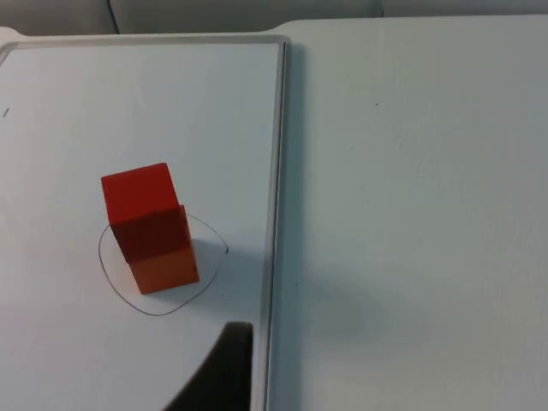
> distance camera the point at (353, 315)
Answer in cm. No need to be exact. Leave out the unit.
42
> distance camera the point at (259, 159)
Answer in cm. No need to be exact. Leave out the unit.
54
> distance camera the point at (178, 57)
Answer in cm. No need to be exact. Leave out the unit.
67
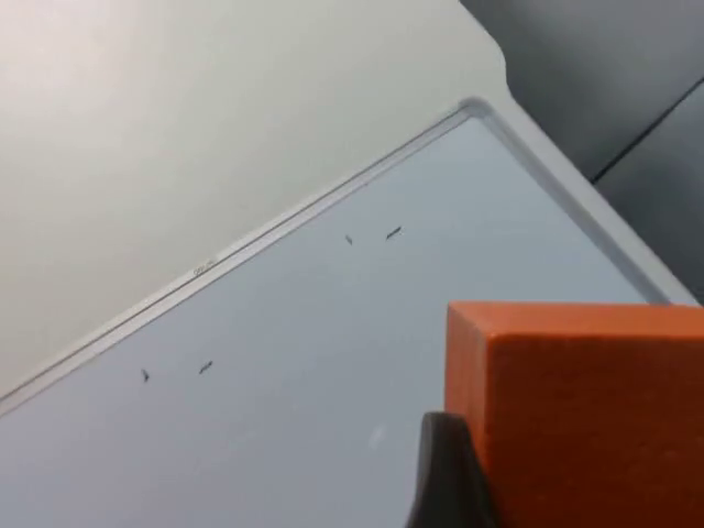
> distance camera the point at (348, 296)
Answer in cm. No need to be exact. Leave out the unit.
53
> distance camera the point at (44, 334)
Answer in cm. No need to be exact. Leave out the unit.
49
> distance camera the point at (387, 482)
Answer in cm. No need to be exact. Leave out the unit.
49
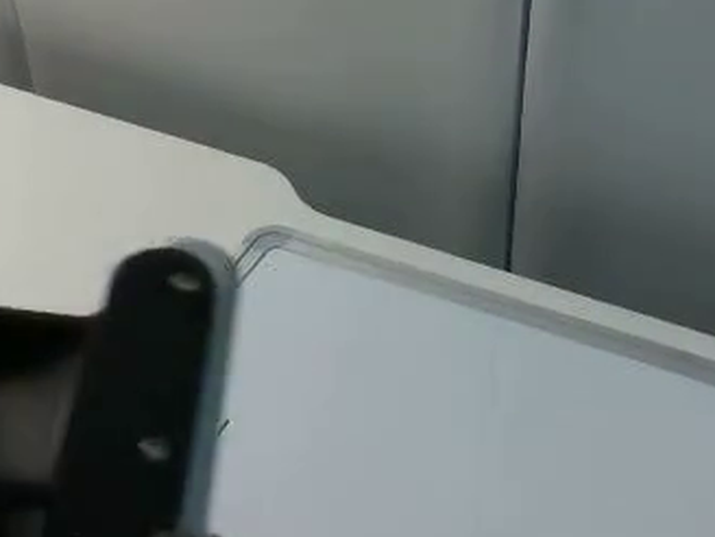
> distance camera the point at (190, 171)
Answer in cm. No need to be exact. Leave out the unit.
86
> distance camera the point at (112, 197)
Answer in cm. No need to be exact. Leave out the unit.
84
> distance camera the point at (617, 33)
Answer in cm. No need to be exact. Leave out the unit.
72
